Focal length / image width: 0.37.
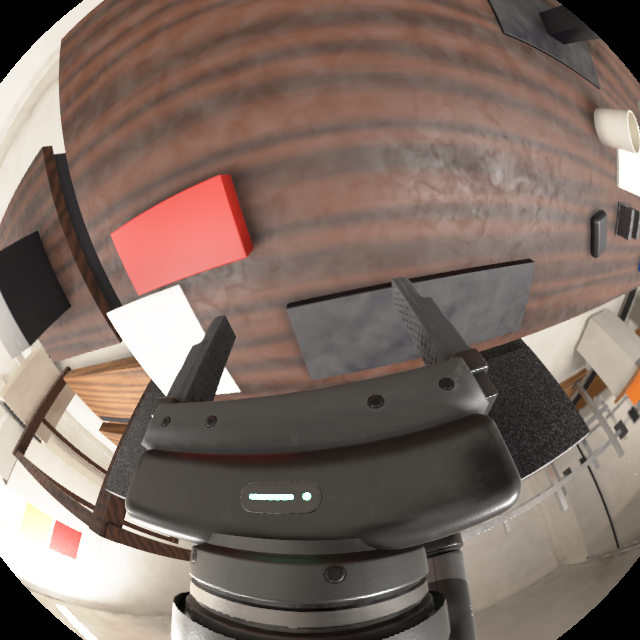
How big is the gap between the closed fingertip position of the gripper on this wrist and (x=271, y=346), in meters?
0.274

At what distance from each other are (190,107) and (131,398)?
205.9 centimetres

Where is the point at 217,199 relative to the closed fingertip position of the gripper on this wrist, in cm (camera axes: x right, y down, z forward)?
(-11.2, -13.3, 8.3)

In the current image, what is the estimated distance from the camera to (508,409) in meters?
0.577

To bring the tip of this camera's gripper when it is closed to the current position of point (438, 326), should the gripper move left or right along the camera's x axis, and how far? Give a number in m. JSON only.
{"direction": "right", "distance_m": 0.060}

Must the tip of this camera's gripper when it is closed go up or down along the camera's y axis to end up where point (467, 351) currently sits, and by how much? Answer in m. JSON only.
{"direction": "down", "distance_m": 0.019}

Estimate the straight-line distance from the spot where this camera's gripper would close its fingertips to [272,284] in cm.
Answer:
20.7

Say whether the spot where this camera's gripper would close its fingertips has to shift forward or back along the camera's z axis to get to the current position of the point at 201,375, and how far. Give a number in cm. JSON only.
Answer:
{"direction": "back", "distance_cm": 4.2}

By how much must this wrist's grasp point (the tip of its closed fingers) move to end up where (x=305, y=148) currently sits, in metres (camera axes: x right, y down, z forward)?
(-0.010, -0.204, 0.088)

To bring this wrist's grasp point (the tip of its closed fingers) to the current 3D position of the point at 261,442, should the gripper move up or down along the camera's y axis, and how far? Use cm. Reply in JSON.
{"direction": "down", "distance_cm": 4.0}

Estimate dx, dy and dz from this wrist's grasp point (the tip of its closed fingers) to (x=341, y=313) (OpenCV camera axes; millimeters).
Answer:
(40, -3, 203)

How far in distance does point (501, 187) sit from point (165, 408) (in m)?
0.456

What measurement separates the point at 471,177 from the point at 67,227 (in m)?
0.885

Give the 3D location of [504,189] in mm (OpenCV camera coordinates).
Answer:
(290, -205, 258)

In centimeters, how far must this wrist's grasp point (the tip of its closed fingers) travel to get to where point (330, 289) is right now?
20.5

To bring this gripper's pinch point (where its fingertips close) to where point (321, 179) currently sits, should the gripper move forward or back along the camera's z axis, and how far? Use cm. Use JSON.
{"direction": "forward", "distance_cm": 11.2}

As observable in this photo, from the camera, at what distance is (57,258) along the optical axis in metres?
0.361

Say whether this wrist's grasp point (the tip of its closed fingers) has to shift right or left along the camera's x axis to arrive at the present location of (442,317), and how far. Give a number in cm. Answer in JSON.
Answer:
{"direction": "right", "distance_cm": 6.5}

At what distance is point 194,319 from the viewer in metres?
0.370

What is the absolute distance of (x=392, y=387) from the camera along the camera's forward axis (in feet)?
0.207
